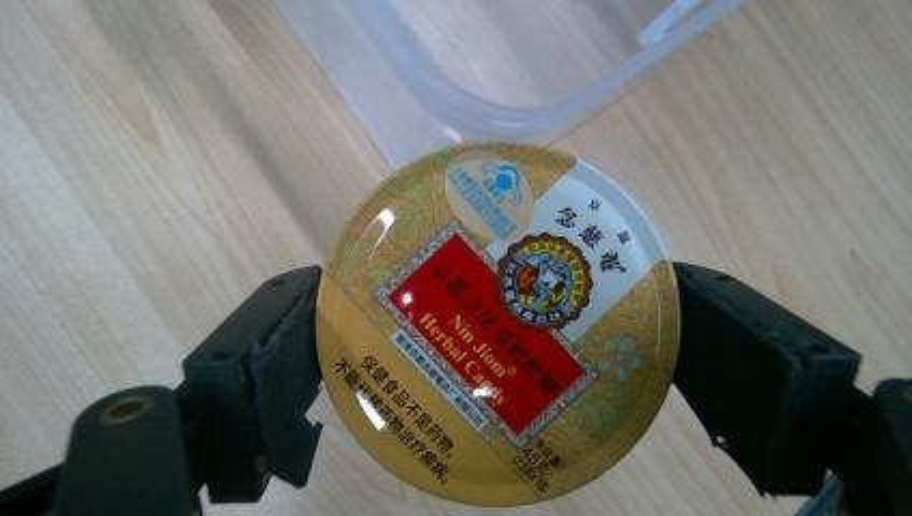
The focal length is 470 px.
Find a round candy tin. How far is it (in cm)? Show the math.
Location: (497, 302)
Edge pixels: (317, 324), (676, 324)
Apparent size = 676 - 317 = 359 px
Real size ~ 6.4 cm
Distance from the camera = focal length * real size / apparent size = 470 * 6.4 / 359 = 8.4 cm
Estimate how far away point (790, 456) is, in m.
0.066
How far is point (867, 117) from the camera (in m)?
0.300
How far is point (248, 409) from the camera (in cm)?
6.4
